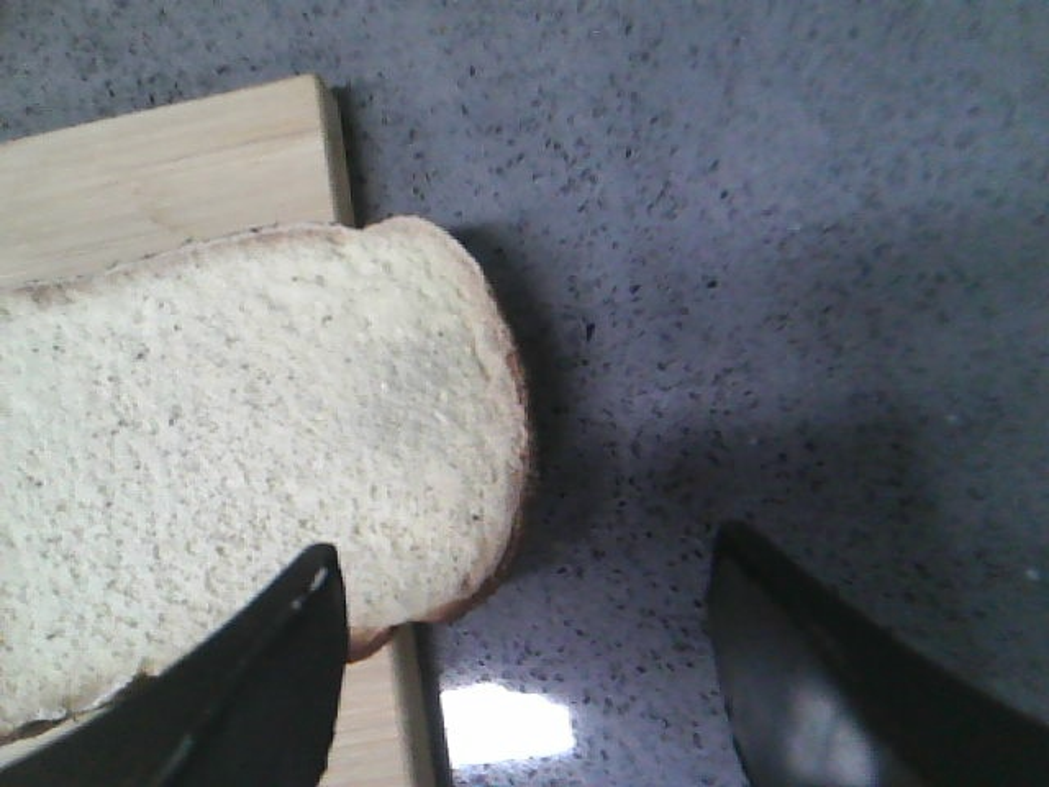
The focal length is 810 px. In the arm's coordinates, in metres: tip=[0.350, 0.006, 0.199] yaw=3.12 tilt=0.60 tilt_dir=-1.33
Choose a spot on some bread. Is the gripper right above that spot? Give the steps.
Bread: pixel (220, 405)
Spot straight below the gripper: (604, 576)
Gap right in the picture ~ -0.089 m
Gap up in the picture ~ 0.043 m
Picture right, in the arm's axes = (cos(yaw), sin(yaw)) = (cos(3.12), sin(3.12)) = (-1.000, 0.022)
Picture up, in the arm's axes = (-sin(yaw), cos(yaw)) = (-0.022, -1.000)
Move = gap right * picture right + gap up * picture up = -0.089 * (-1.000, 0.022) + 0.043 * (-0.022, -1.000) = (0.088, -0.045) m
Target = tip + move = (0.350, 0.006) + (0.088, -0.045) = (0.438, -0.039) m
Distance to move = sqrt(0.088**2 + (-0.045)**2) = 0.099 m
Lined up (within 0.02 m)? 0.099 >= 0.02, so no
